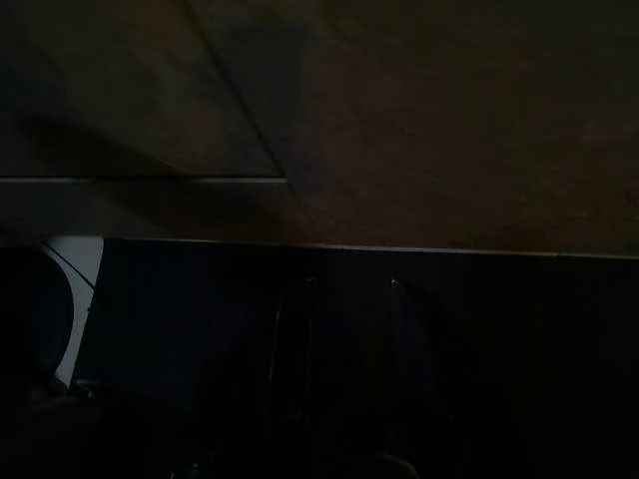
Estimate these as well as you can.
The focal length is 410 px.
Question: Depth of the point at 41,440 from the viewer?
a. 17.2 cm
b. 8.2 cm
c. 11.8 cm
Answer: a

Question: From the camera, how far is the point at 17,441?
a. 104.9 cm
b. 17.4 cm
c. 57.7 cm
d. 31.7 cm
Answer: b

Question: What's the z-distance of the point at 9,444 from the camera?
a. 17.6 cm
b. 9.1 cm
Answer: a

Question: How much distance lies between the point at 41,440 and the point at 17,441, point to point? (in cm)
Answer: 1.2 cm.

